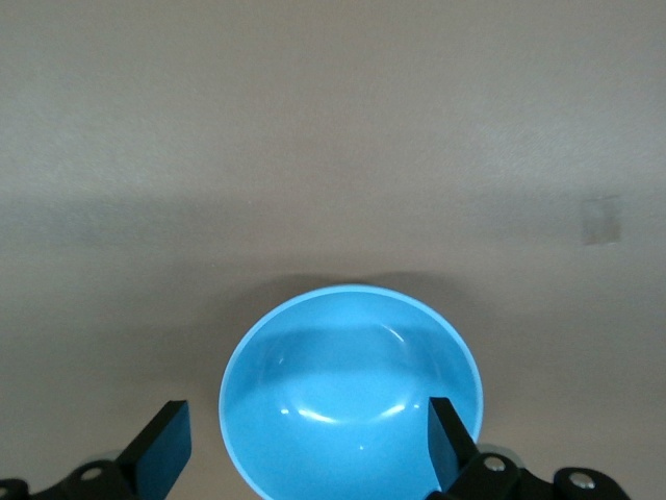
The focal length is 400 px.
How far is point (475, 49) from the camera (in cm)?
22.8
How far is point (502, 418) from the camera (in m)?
0.27
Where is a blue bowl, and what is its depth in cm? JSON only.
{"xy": [329, 382], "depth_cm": 25.2}
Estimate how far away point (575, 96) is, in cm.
23.3
